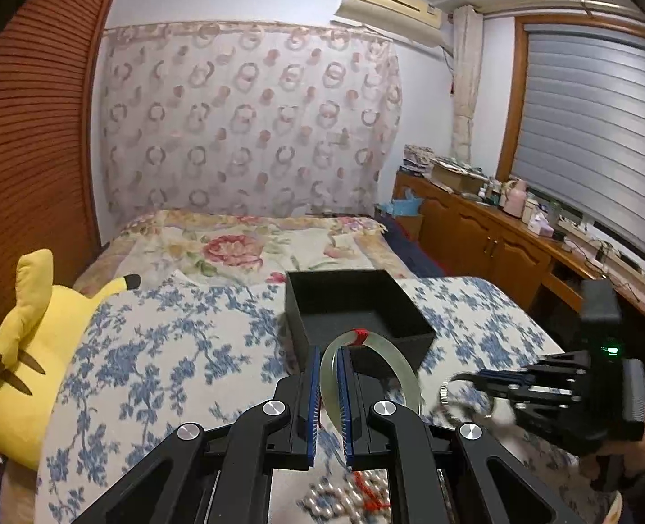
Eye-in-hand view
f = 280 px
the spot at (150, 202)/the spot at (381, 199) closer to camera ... spot at (150, 202)
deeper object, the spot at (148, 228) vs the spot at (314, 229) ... spot at (314, 229)
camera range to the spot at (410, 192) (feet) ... 6.9
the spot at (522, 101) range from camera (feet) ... 4.6
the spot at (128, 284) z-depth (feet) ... 1.8
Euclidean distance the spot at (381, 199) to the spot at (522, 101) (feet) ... 5.0
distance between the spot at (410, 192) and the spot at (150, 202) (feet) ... 6.7
